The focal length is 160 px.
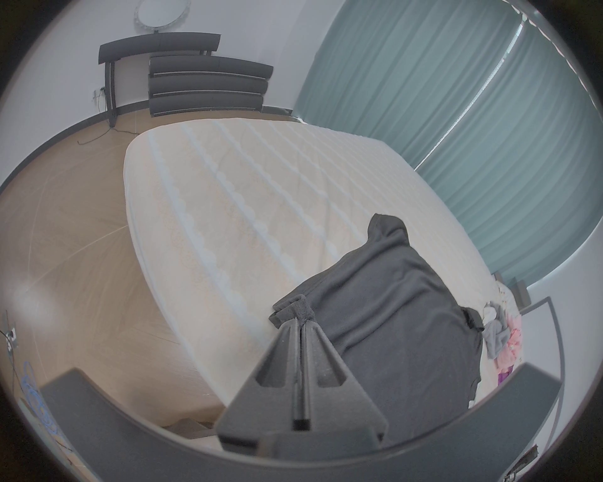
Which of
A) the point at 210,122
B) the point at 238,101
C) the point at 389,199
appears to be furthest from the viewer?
the point at 238,101

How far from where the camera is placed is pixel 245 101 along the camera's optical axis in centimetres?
134.2

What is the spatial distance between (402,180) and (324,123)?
1.490 metres

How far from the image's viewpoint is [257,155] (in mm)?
300

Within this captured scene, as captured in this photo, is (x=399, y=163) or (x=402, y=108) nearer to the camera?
(x=399, y=163)

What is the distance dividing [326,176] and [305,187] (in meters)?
0.086

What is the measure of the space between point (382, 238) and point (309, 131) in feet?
1.458

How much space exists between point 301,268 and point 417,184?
0.925 metres

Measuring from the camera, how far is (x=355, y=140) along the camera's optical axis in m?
0.705

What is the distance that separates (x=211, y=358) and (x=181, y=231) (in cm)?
14.4

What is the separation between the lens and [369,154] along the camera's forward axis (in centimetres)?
64.2

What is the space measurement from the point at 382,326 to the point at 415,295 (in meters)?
0.115

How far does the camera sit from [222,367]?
12.1cm

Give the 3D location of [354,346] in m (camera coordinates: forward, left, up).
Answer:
(0.167, -0.063, -0.125)

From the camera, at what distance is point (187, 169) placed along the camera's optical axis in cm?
21.3

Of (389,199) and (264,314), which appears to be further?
(389,199)

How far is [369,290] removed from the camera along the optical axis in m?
0.219

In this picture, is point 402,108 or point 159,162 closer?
point 159,162

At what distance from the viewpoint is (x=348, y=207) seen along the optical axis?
0.319 m

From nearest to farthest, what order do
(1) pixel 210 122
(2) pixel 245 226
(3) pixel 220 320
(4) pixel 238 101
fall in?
(3) pixel 220 320 < (2) pixel 245 226 < (1) pixel 210 122 < (4) pixel 238 101

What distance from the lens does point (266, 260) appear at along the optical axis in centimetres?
19.2

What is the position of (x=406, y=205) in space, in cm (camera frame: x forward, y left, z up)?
(48.2, -35.4, 11.9)

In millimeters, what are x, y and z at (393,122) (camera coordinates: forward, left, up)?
(1158, -851, 1083)
